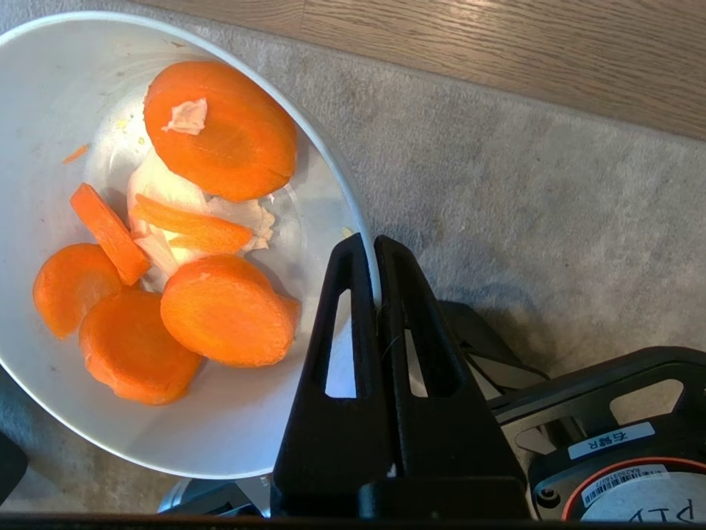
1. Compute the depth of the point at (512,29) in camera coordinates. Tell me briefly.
Approximately 64.3 cm.
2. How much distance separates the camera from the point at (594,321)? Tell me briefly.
Approximately 76.7 cm.
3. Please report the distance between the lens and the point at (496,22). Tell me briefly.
The depth is 64.3 cm.
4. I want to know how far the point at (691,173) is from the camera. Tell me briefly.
Looks like 66.9 cm.
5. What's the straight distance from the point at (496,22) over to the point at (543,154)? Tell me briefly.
Around 19.2 cm.
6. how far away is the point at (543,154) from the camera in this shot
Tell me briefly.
It's about 69.1 cm away.
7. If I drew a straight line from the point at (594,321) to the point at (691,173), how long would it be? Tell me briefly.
Somewhere around 25.3 cm.
